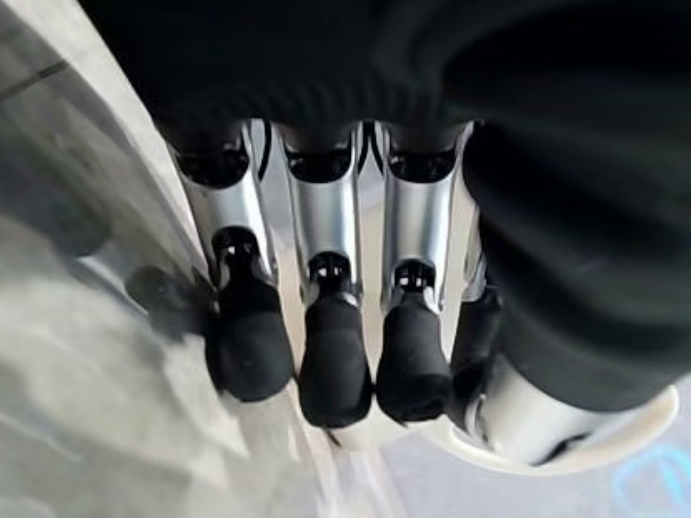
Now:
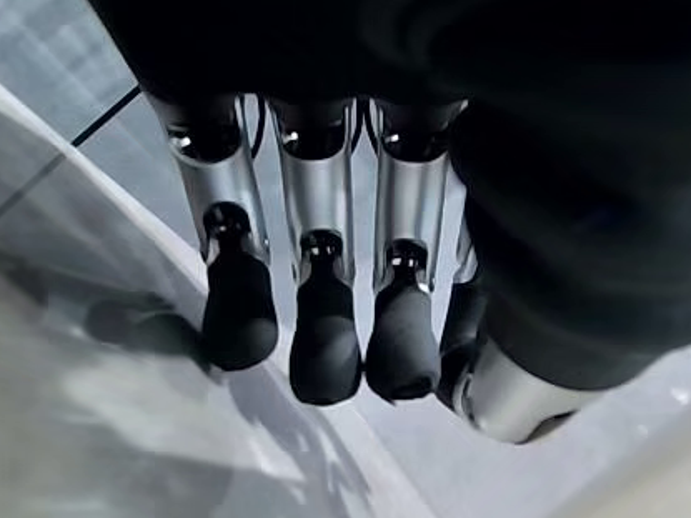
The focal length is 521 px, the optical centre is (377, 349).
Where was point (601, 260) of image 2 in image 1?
on the gripper
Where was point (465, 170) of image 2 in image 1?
on the gripper
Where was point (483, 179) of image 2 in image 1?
on the gripper
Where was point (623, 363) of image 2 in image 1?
on the gripper
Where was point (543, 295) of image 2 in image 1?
on the gripper
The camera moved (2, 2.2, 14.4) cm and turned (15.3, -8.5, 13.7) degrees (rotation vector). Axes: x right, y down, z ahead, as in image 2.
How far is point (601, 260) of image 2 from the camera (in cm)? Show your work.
Same point in image 1: it moves with the camera, so can't triangulate
Estimated depth ≈ 6.5 cm
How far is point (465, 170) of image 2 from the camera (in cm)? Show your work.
Same point in image 1: it moves with the camera, so can't triangulate
Estimated depth ≈ 7.0 cm
